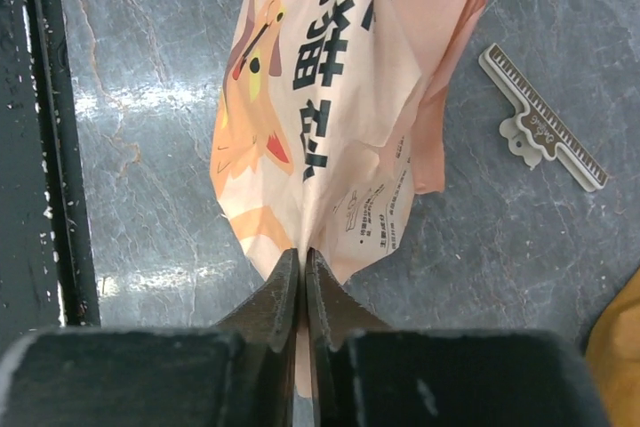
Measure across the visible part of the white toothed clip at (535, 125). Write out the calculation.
Real size ≈ 4.7 cm
Endpoints: (508, 149), (553, 111)
Size in the image = √((553 − 508)² + (149 − 111)²) = 59 px
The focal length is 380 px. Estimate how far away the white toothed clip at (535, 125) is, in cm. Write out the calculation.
Distance = focal length × real size / size in the image = 380 × 4.7 / 59 = 30.3 cm
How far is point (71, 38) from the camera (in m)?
0.272
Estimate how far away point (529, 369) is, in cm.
3.2
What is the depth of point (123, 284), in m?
0.281
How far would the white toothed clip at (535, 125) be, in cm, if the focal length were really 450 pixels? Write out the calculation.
Distance = focal length × real size / size in the image = 450 × 4.7 / 59 = 35.8 cm
